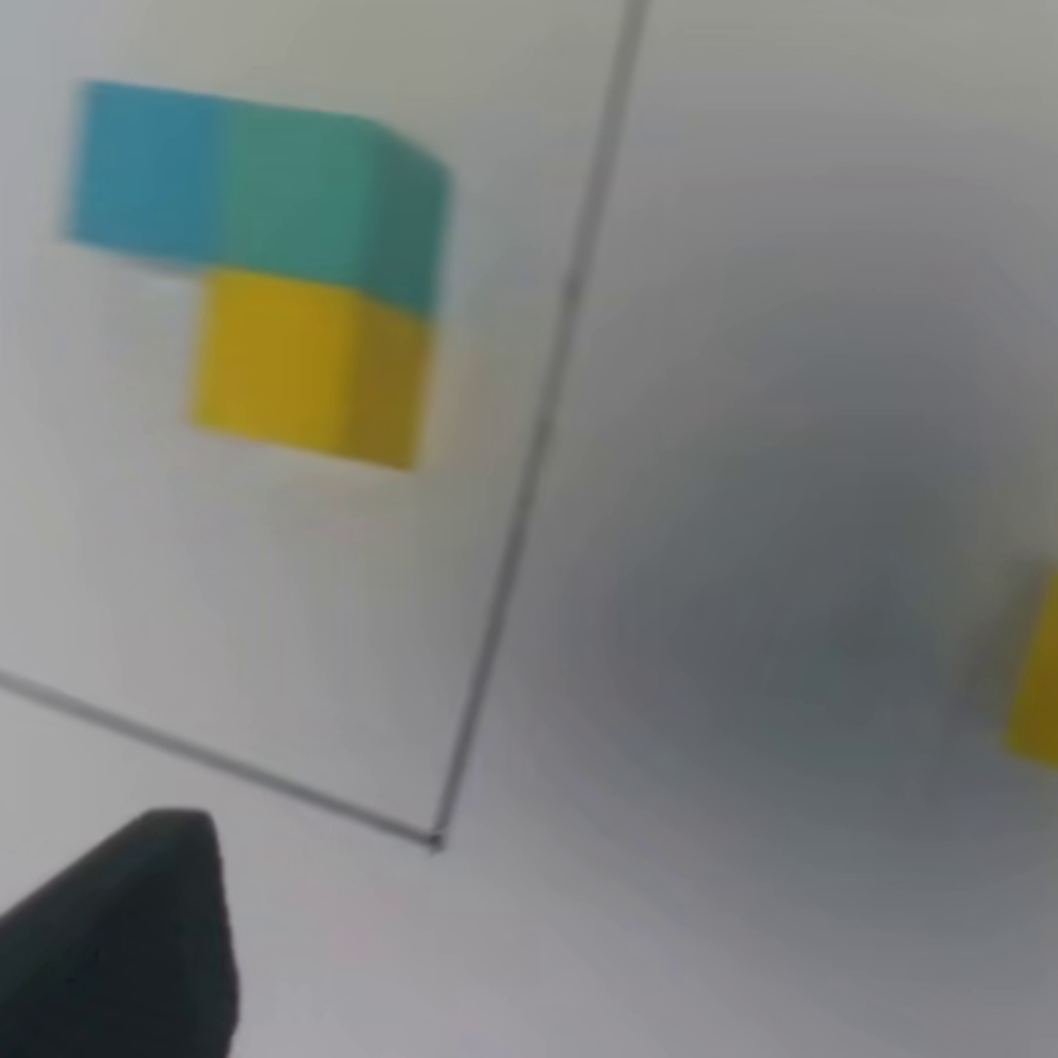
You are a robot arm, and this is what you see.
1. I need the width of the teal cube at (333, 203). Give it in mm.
I'd say 36 millimeters.
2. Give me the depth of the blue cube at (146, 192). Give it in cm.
The blue cube at (146, 192) sits about 31.2 centimeters away.
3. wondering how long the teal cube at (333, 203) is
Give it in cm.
I'd guess 5.1 centimeters.
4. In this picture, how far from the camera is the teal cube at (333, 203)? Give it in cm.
It's about 30.7 centimeters away.
